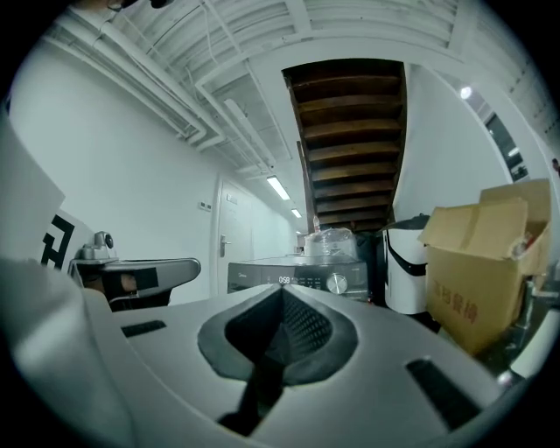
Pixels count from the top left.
### Find a dial. Give the pixel, then the depth in centimeters.
(337,282), 38 centimeters

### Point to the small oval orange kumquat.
not visible

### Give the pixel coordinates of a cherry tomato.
not visible

